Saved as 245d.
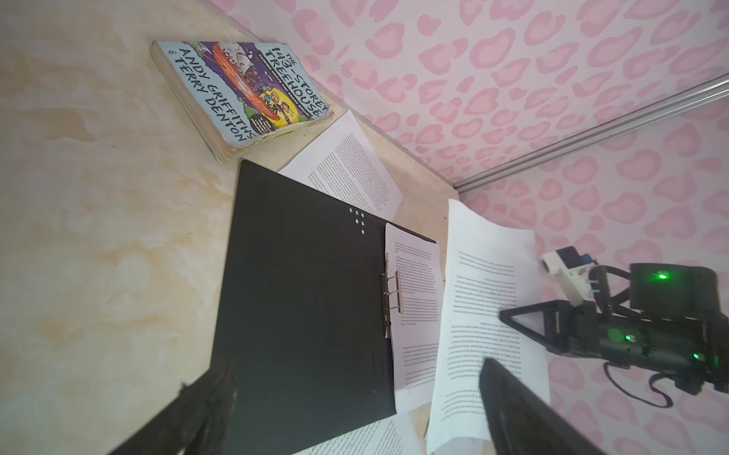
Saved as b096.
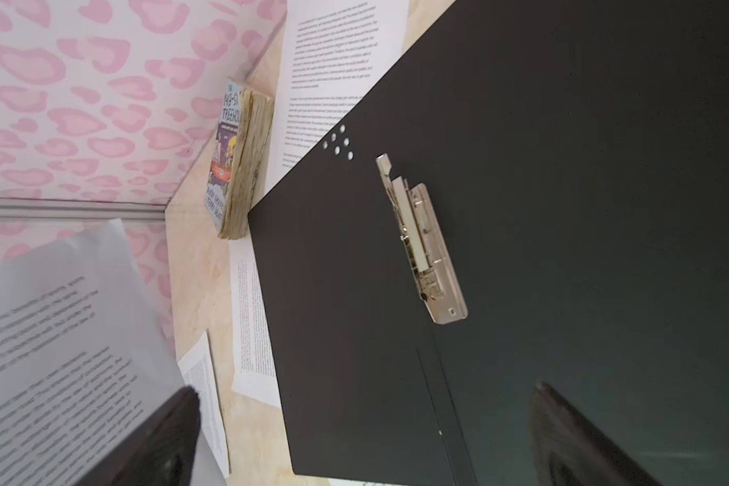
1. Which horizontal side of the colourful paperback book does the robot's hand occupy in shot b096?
right
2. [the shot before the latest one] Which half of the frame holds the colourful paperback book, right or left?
left
